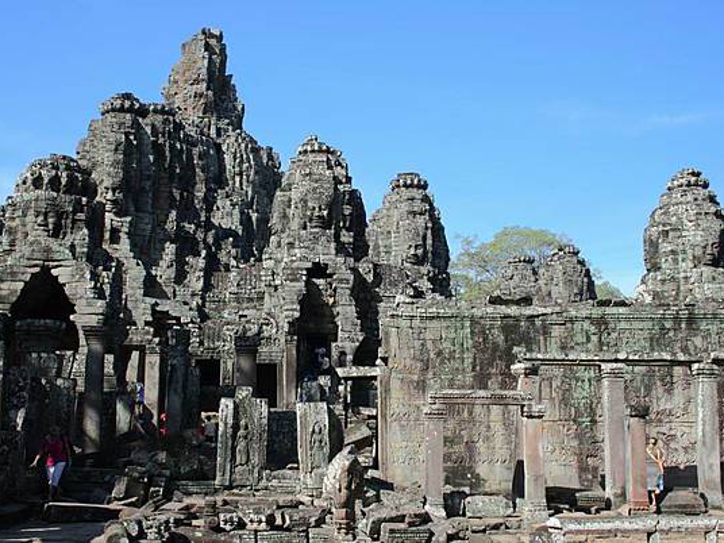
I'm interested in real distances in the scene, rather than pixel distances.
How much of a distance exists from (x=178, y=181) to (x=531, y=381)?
125 feet

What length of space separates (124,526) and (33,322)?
23.2 ft

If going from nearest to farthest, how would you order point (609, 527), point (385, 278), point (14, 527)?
point (609, 527) → point (14, 527) → point (385, 278)

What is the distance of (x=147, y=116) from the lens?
161ft

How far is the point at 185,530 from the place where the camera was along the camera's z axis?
12686 mm

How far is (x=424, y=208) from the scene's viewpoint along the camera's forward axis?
41.6 meters

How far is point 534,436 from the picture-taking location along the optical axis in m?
14.4

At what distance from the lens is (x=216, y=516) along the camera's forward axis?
13.2 metres

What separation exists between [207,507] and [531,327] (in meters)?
6.64

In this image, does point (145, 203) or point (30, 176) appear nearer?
point (30, 176)

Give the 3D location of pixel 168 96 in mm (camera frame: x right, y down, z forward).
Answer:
(-13463, -12149, 69071)

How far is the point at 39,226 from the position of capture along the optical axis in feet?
67.1

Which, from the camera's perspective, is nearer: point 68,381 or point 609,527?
point 609,527

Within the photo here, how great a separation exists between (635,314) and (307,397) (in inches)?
311

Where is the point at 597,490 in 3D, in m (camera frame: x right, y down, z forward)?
(3.81, 3.55, 16.13)

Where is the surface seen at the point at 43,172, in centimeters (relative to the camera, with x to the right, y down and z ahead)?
(-707, -221, 2210)

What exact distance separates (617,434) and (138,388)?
12.2m

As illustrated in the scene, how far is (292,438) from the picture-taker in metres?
18.8

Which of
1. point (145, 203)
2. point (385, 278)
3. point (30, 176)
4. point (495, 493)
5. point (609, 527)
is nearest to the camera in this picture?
point (609, 527)

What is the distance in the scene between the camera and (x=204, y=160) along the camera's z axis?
57.2 metres

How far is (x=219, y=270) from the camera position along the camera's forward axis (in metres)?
44.2

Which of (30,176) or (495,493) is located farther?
(30,176)

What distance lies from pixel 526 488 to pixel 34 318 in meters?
10.4
